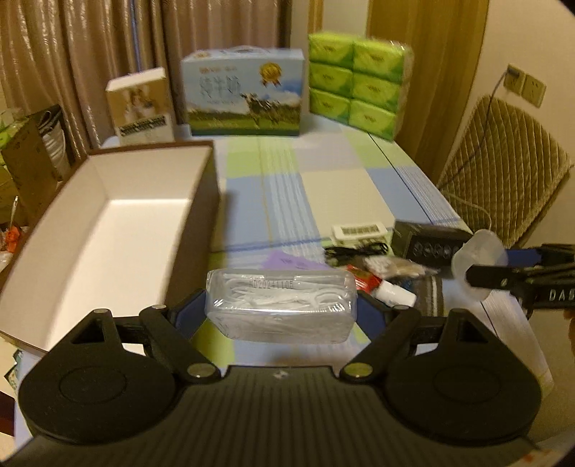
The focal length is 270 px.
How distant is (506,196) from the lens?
24.69 inches

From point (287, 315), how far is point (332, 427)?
0.08m

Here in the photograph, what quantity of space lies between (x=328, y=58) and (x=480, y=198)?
684mm

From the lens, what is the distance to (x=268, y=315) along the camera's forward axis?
0.12 m

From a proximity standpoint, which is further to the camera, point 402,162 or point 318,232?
point 402,162

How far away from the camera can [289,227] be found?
424mm

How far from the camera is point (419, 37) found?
574mm

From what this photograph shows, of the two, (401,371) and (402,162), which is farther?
(402,162)

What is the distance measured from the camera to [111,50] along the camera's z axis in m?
0.97

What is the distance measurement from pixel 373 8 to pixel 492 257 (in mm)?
710

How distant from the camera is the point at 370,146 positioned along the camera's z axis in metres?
0.62

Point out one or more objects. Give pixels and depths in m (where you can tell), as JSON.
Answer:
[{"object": "small book-like box", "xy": [142, 108], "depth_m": 0.483}, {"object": "black cable", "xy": [356, 250]}, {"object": "padded chair", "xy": [503, 172], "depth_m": 0.632}, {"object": "white labelled case", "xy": [359, 232], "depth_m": 0.388}, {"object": "milk carton box", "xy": [244, 93], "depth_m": 0.548}, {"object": "table", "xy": [323, 180], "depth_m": 0.514}]

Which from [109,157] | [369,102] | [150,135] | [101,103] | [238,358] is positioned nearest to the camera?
[238,358]

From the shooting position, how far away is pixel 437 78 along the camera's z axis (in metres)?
0.69

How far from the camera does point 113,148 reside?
0.38 meters

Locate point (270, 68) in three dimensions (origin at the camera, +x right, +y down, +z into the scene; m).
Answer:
(-0.022, -0.342, 0.505)

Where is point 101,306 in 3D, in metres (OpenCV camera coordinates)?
(-0.250, 0.111, 0.302)

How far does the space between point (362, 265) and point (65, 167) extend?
163.8 centimetres
